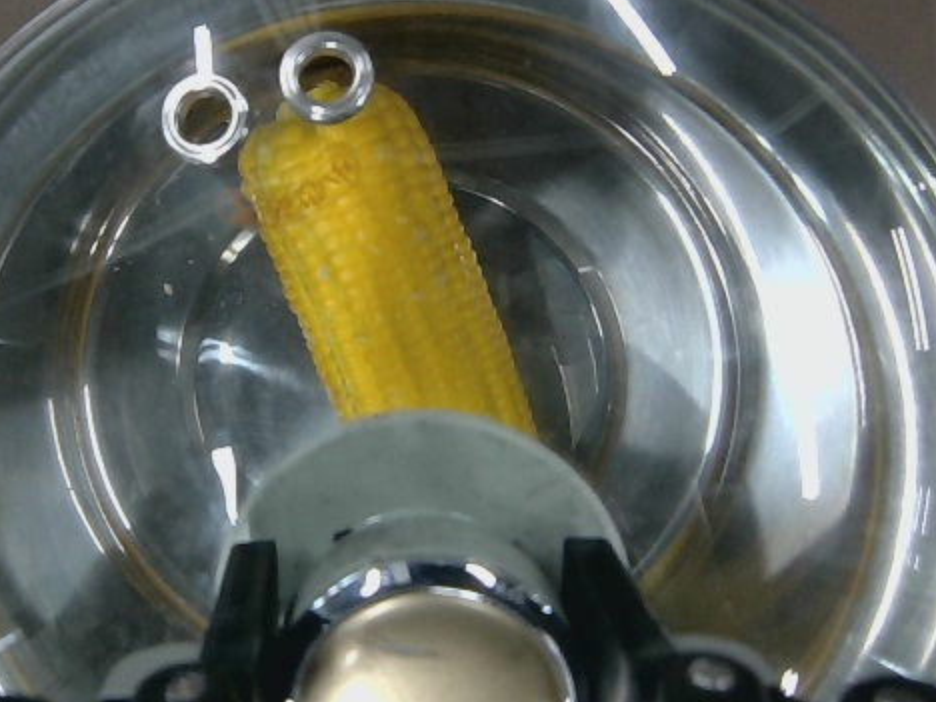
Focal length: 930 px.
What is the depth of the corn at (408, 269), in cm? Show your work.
Real size ≈ 4.7 cm
Edge pixels: (297, 314), (470, 245)
Apparent size = sqrt((470 - 297)^2 + (314 - 245)^2) = 186 px
Depth = focal length * real size / apparent size = 930 * 4.7 / 186 = 23.5 cm
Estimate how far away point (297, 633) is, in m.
0.13
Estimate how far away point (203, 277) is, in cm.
27.7
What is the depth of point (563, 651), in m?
0.13
